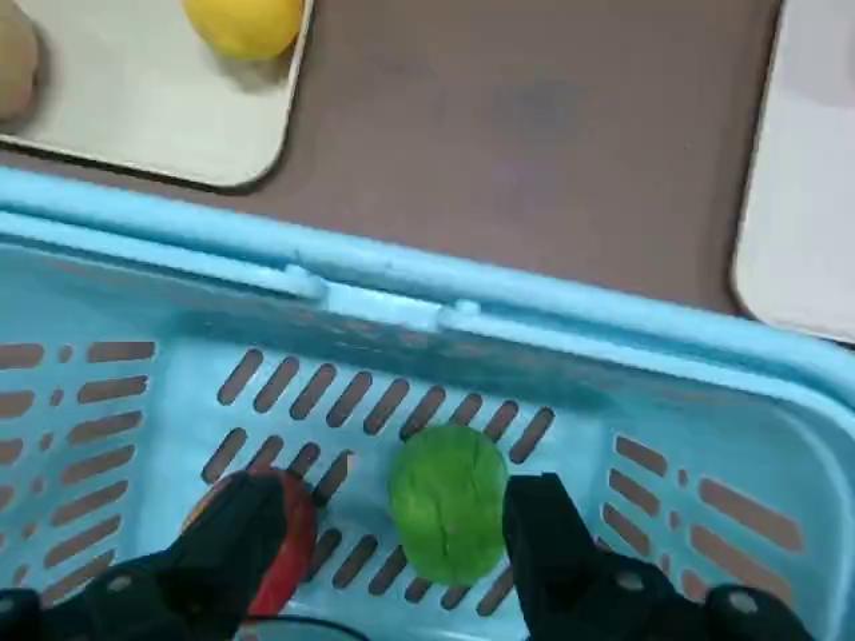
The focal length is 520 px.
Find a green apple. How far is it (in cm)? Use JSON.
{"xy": [449, 505], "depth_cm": 24.0}
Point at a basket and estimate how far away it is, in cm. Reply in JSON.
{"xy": [401, 278], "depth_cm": 12.8}
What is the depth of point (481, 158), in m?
0.306
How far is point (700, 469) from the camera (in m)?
0.212
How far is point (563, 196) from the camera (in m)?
0.307
